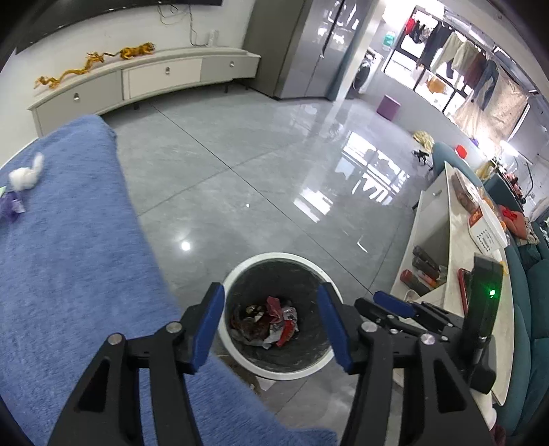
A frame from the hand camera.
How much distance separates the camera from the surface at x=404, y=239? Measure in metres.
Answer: 0.995 m
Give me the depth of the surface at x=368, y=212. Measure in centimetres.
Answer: 103.0 cm
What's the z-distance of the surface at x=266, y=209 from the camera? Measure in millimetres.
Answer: 852 mm
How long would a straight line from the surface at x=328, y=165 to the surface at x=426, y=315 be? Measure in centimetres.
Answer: 113.6 cm
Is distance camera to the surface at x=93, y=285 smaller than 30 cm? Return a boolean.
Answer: True
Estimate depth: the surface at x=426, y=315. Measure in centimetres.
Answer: 18.1 cm
